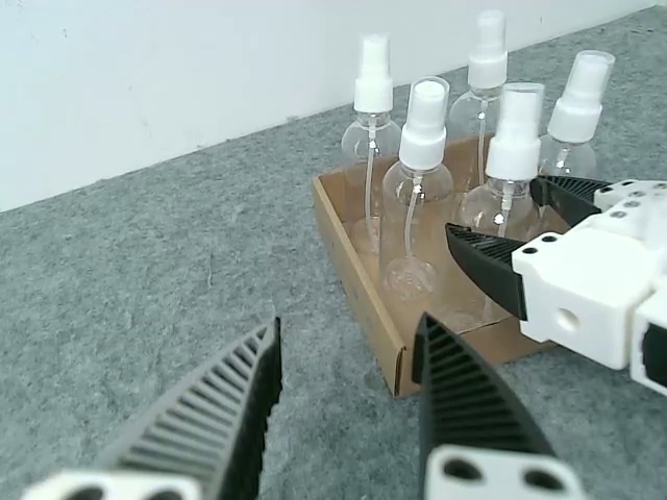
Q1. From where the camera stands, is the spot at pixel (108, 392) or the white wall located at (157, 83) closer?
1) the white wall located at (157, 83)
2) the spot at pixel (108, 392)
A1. 2

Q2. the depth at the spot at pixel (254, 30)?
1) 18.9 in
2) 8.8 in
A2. 1

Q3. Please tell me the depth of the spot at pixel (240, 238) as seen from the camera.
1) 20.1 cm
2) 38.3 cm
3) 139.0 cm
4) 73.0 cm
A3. 2

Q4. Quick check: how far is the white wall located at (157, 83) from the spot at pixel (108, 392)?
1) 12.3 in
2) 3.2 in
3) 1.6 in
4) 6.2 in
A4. 1

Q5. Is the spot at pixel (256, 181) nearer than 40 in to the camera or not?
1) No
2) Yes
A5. 2

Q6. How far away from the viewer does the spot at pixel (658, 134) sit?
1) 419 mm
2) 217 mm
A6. 1

